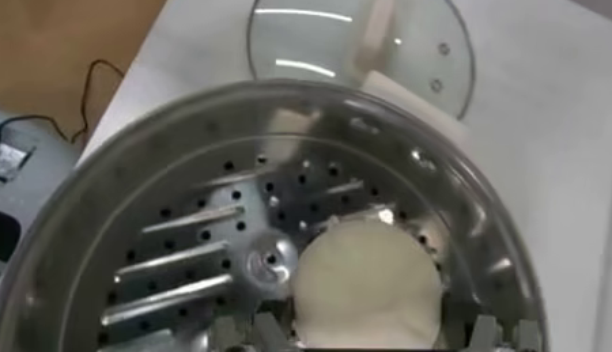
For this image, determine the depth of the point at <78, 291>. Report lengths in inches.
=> The point at <78, 291> has a depth from the camera of 11.4 inches.
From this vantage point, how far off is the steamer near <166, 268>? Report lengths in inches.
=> The steamer near <166, 268> appears at a camera distance of 12.0 inches.
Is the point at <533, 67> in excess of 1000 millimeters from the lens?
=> no
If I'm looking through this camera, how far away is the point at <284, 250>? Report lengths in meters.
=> The z-distance from the camera to the point at <284, 250> is 0.317 meters.
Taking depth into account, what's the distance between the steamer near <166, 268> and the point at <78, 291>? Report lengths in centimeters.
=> Going straight from the steamer near <166, 268> to the point at <78, 291> covers 5.4 centimeters.
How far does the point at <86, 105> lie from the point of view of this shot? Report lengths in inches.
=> The point at <86, 105> appears at a camera distance of 49.7 inches.
